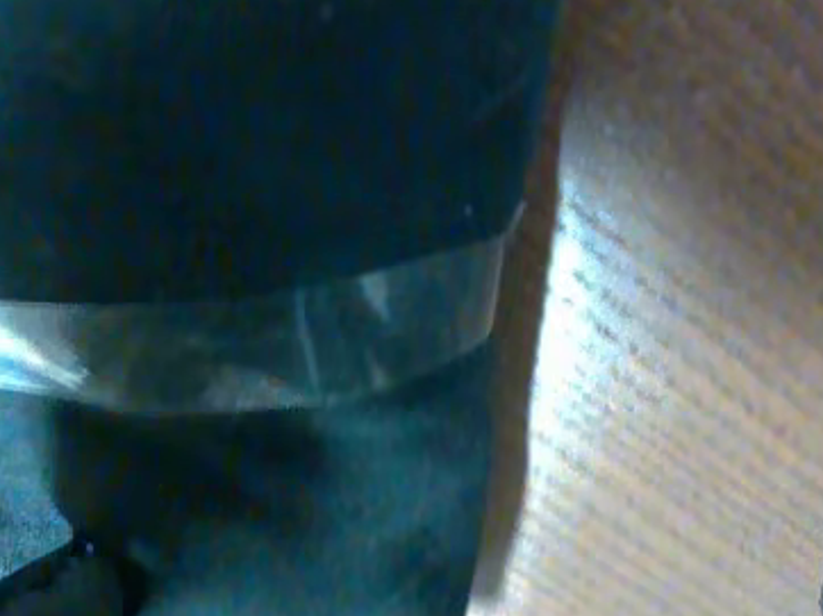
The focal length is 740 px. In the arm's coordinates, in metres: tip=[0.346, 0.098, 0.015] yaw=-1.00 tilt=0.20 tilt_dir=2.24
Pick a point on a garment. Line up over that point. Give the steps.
Garment: pixel (103, 103)
Where the gripper would land: (484, 445)
Error right in the image ≈ -0.039 m
Error up in the image ≈ 0.057 m
Image right, in the arm's axes = (cos(yaw), sin(yaw)) = (cos(-1.00), sin(-1.00)) = (0.540, -0.841)
Image up, in the arm's axes = (-sin(yaw), cos(yaw)) = (0.841, 0.540)
Move = error right × image right + error up × image up = -0.039 × (0.540, -0.841) + 0.057 × (0.841, 0.540) = (0.027, 0.064) m
Target = tip + move = (0.346, 0.098) + (0.027, 0.064) = (0.373, 0.162) m
Length of the move = √(0.027² + 0.064²) = 0.069 m
Lined up to begin with (within 0.02 m)? 0.069 ≥ 0.02, so no
